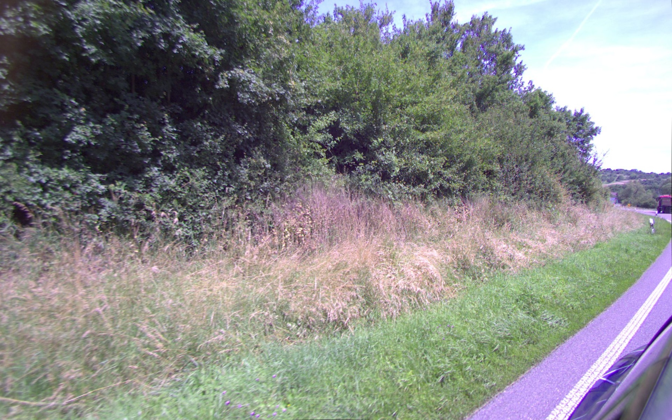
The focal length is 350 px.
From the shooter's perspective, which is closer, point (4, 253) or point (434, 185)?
point (4, 253)

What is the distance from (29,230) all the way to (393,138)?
8.30 metres

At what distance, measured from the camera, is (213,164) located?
6623 mm

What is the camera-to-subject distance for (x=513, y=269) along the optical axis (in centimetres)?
813

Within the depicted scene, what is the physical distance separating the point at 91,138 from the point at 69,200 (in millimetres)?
957

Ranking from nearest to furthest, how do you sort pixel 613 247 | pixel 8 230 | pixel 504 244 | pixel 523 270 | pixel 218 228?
pixel 8 230 → pixel 218 228 → pixel 523 270 → pixel 504 244 → pixel 613 247

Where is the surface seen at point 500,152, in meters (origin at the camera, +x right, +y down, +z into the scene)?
(7.53, -2.27, 15.46)

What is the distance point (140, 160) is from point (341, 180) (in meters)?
4.85

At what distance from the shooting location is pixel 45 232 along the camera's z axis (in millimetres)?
5022

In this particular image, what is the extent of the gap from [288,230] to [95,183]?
358 centimetres

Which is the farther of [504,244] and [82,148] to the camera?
[504,244]

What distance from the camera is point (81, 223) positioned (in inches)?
207

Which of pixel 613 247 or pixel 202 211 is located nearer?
pixel 202 211

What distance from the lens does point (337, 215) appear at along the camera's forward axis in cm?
789

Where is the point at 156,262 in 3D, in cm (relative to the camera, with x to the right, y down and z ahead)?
(-274, 85, 544)

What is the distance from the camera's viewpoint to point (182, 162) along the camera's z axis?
6094 millimetres

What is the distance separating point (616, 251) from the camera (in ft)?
31.9

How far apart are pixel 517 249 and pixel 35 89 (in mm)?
10966

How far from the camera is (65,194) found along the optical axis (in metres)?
4.93

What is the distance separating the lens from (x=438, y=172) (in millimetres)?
12576

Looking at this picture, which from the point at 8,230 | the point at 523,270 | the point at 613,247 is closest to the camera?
the point at 8,230

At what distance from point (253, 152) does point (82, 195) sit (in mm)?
3081

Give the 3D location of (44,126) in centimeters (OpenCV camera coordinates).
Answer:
(-435, -116, 526)
